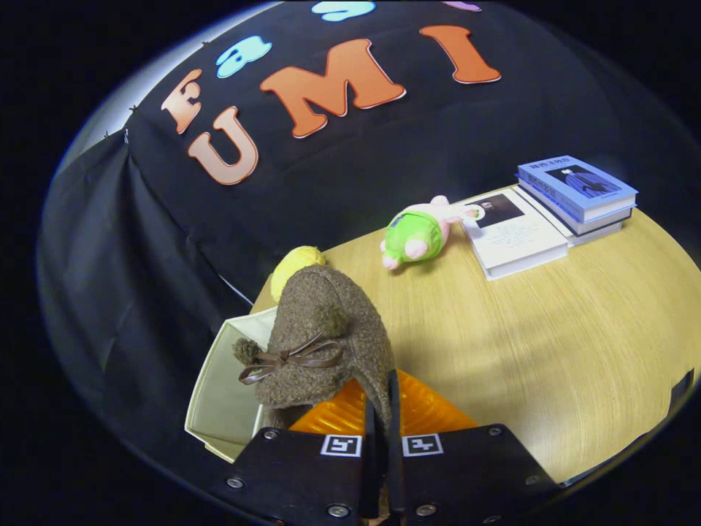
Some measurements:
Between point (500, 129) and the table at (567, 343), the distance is 63.9 centimetres.
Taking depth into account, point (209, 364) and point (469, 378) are 38.7 centimetres apart.
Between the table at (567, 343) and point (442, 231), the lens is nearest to the table at (567, 343).
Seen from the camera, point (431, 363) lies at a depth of 31.1 centimetres.
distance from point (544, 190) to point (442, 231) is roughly 25.3 centimetres
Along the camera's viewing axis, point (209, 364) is 29.7 centimetres out.
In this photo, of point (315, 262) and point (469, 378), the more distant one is point (315, 262).
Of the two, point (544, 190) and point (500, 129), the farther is point (500, 129).
